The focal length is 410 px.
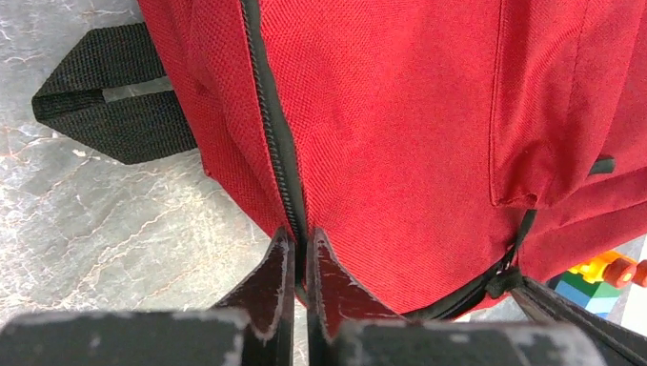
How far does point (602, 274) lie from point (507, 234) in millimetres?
193

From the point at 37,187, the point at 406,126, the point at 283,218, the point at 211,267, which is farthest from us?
the point at 211,267

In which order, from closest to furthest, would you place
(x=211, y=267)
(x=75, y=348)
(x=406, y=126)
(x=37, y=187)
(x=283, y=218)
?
(x=75, y=348) → (x=283, y=218) → (x=37, y=187) → (x=406, y=126) → (x=211, y=267)

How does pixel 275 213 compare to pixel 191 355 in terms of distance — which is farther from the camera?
pixel 275 213

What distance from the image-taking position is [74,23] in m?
0.155

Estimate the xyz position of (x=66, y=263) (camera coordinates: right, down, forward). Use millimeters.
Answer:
(-116, 36, 180)

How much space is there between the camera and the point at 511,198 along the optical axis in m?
0.256

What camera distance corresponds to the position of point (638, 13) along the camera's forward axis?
0.216 meters

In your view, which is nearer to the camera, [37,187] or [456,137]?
[37,187]

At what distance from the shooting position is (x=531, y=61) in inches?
8.92

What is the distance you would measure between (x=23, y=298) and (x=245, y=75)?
0.484 ft

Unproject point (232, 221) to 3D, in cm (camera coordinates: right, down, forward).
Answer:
(-4.8, 2.1, 21.8)

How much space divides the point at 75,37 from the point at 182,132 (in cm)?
5.4

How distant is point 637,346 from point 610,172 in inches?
5.01

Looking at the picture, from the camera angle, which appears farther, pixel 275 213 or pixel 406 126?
pixel 406 126

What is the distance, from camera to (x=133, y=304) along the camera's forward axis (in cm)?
20.3

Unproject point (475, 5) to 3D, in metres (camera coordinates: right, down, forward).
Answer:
(0.077, -0.091, 0.213)

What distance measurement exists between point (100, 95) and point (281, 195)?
9.1 centimetres

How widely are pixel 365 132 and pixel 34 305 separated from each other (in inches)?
6.49

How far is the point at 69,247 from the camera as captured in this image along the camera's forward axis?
0.178 metres

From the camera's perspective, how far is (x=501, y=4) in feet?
0.733

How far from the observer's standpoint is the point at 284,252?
0.113 metres

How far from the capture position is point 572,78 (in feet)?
0.759
